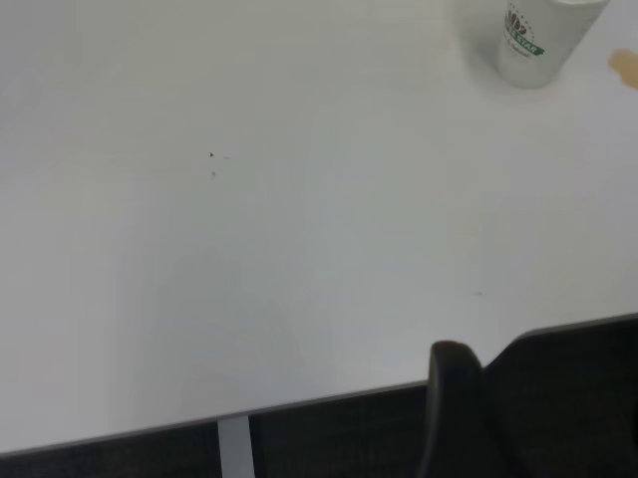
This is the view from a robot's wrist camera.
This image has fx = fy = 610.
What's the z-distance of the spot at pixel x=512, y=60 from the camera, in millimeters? 575 millimeters or so.
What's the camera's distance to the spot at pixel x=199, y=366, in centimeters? 48.3 centimeters.
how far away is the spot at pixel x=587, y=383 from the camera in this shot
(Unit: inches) It's about 54.2 inches away.
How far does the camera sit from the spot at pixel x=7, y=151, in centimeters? Approximately 57.2 centimeters.
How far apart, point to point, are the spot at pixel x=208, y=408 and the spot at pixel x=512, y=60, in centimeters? Close to 41.3 centimeters.
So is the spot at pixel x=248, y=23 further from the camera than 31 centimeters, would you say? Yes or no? Yes.
